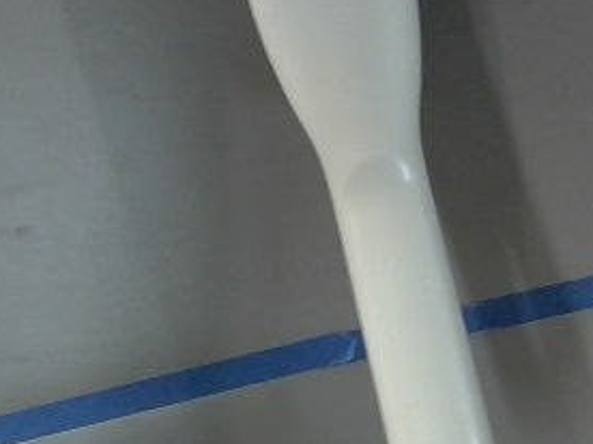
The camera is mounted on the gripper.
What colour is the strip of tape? Blue.
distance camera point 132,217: 29.7 cm.
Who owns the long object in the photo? The photo can't tell me that.
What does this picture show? A smooth, pale handle-like object extends across a grey surface that has a strip of blue tape on it.
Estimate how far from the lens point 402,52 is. 22.8 cm.
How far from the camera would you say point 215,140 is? 29.1 cm.
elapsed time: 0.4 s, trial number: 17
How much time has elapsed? 0.4 s
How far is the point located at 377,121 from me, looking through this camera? 22.7 cm.
